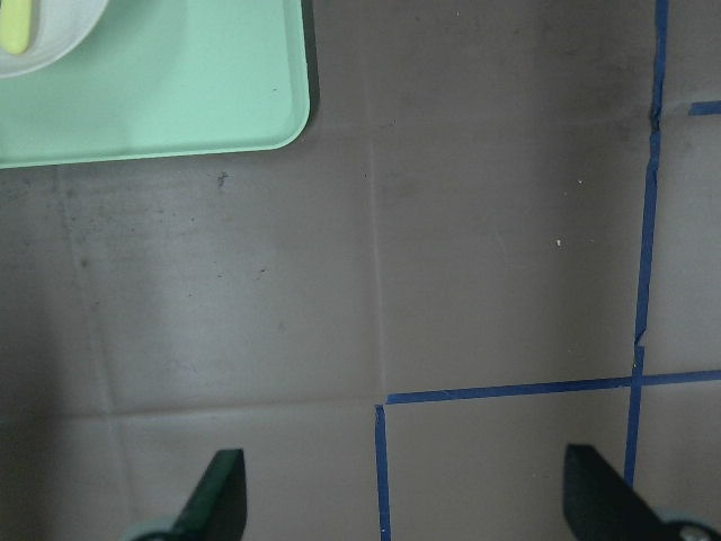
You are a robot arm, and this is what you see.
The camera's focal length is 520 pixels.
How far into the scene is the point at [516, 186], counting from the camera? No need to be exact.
Approx. 427 mm
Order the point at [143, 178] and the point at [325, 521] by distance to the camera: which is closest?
The point at [143, 178]
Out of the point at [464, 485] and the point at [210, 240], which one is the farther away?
The point at [464, 485]
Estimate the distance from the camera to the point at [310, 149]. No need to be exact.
Approx. 415 mm
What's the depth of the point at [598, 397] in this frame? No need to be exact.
Approx. 477 mm
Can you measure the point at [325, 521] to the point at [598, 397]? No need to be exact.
Approx. 282 mm
